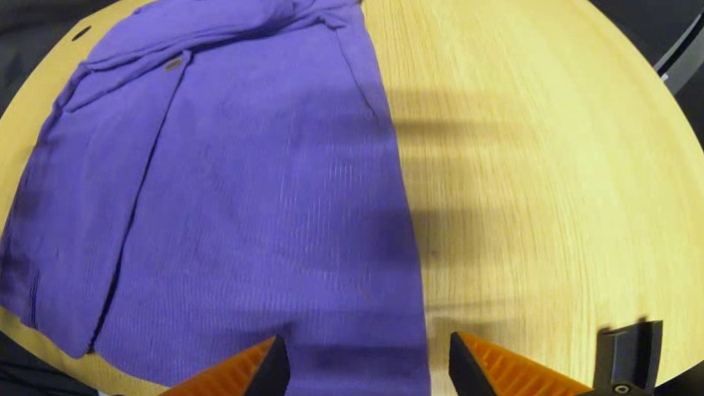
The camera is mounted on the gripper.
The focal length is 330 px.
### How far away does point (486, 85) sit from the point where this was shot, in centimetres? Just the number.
22.6

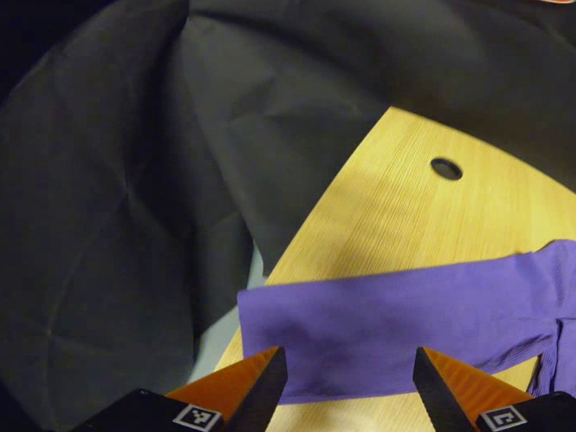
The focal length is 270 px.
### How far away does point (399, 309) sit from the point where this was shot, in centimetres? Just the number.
22.4

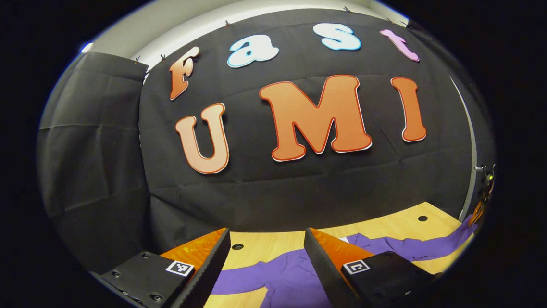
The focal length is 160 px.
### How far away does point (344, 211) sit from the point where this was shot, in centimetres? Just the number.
58.5

